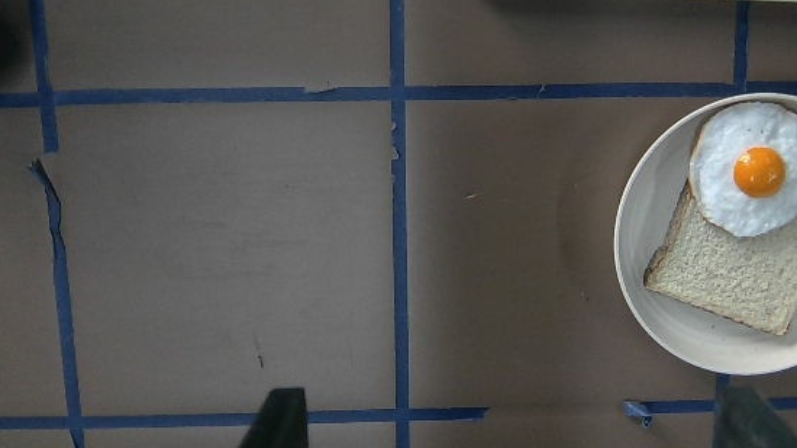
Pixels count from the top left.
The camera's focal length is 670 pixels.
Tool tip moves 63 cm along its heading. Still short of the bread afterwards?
No
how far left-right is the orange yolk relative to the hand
Right 18.7 cm
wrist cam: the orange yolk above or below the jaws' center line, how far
Up 2.0 cm
